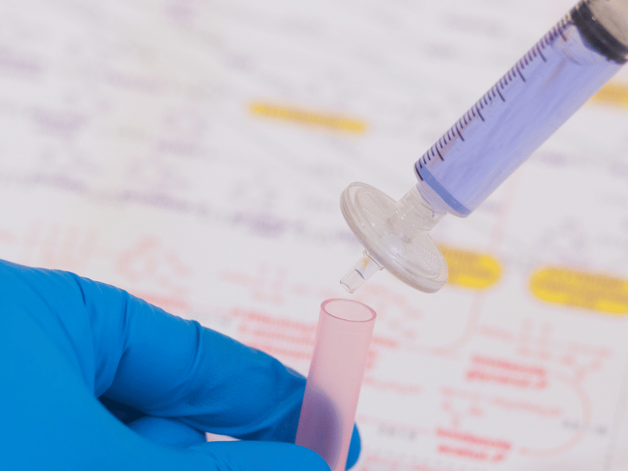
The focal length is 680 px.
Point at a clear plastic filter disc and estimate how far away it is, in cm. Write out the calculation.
Pixel: (393, 238)
Opposite edges: (348, 187), (439, 288)
Apparent size = sqrt((439 - 348)**2 + (288 - 187)**2) = 136 px
Actual size ~ 2.7 cm
Depth = focal length * actual size / apparent size = 680 * 2.7 / 136 = 13.5 cm
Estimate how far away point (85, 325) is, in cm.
14.6
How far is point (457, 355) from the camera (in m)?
0.198
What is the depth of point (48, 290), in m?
0.144
